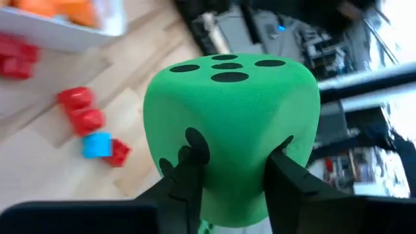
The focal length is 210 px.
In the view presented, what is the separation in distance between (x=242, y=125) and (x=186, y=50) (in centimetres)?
49.6

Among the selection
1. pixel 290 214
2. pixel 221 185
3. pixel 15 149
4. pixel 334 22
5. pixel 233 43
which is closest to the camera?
pixel 290 214

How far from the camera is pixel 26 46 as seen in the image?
23.0cm

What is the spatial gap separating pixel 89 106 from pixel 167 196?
0.883ft

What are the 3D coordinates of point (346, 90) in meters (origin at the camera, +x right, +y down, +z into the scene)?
(0.352, -0.073, 0.540)

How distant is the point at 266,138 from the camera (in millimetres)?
85

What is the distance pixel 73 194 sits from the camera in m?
0.27

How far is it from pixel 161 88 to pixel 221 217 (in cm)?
6.6

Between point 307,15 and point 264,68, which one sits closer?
point 264,68

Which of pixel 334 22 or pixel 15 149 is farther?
pixel 15 149

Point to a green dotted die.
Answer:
[227,123]

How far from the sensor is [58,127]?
10.58 inches

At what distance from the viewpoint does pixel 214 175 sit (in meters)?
0.09

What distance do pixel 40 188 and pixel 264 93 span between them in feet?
0.93

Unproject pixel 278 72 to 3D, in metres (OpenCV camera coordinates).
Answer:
(0.033, -0.022, 0.101)

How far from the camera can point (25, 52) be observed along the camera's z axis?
229mm

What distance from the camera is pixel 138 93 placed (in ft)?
1.27

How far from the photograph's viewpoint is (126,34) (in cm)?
39.0
